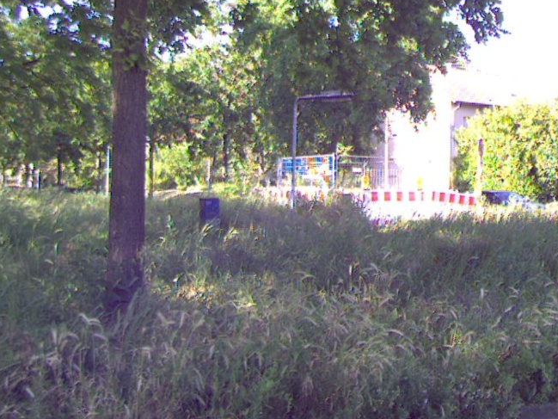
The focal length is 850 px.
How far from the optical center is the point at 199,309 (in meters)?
6.60

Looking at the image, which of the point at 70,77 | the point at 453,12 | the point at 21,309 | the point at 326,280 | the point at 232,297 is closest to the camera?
the point at 21,309

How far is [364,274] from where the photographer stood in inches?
292

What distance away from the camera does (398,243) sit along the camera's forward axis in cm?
1005

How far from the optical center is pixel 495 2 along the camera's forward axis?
274 inches

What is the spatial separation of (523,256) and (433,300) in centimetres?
218

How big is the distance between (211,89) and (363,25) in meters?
32.3

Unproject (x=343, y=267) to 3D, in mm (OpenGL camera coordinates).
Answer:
(588, -491, -7597)

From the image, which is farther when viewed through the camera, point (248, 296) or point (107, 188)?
point (248, 296)

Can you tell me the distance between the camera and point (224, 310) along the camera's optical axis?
272 inches

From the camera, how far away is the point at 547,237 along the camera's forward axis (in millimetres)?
10089

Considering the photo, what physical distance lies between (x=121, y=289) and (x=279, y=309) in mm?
1187

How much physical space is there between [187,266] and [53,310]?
2.12 metres

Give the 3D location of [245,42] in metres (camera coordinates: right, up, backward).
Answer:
(-1.59, 7.96, -41.89)

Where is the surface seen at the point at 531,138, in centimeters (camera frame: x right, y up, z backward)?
(1468, 391, -4805)

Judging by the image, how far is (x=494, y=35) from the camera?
7.04 metres

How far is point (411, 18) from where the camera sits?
27.1 ft

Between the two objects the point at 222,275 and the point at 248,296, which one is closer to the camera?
the point at 248,296

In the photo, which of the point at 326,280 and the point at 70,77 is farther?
the point at 70,77

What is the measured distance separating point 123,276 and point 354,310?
1.75 metres

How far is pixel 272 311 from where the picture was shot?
686 centimetres

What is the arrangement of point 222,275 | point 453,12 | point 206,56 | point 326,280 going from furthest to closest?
point 206,56, point 222,275, point 326,280, point 453,12

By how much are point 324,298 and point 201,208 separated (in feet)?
28.4
